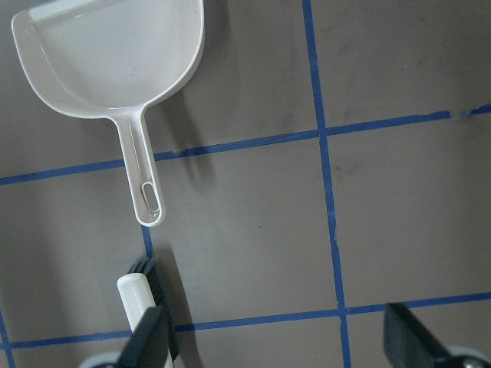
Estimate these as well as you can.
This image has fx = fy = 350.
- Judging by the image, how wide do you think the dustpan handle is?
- 3.0 centimetres
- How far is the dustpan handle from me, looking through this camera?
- 37.8 centimetres
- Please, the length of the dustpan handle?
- 12.5 centimetres
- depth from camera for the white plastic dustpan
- 44.0 centimetres
